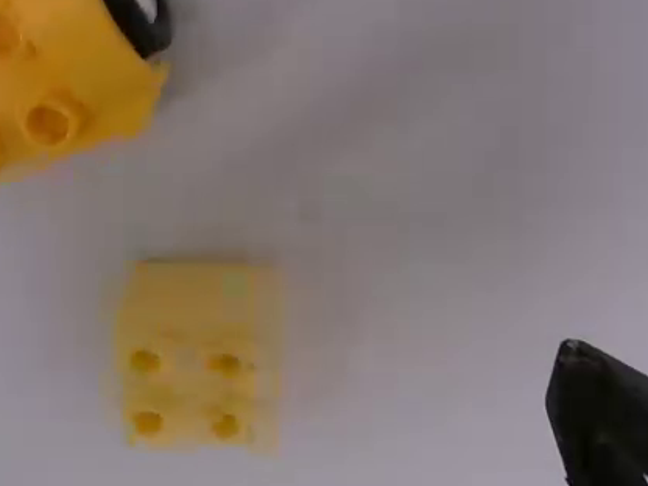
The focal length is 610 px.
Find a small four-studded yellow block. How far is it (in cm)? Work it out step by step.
Location: (201, 359)
Opposite edges: (196, 443), (198, 261)
Span in the image = sqrt((198 - 196)**2 + (443 - 261)**2) = 182 px
Actual span ~ 3.7 cm
Distance = focal length * actual span / span in the image = 610 * 3.7 / 182 = 12.4 cm
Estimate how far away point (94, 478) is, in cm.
16.3
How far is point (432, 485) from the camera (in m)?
0.159
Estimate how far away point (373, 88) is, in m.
0.114
